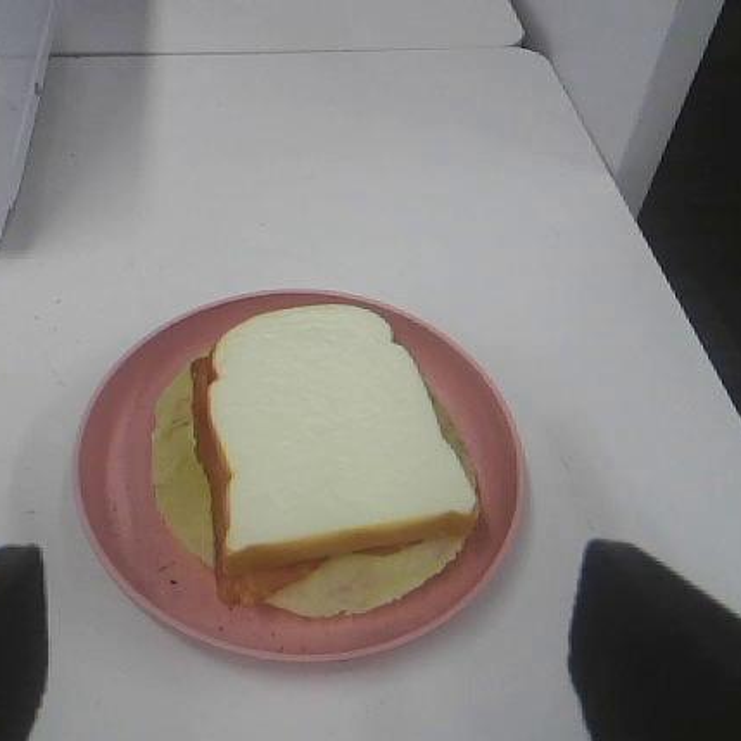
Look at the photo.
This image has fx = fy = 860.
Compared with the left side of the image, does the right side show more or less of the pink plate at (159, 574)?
less
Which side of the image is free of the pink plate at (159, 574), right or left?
right
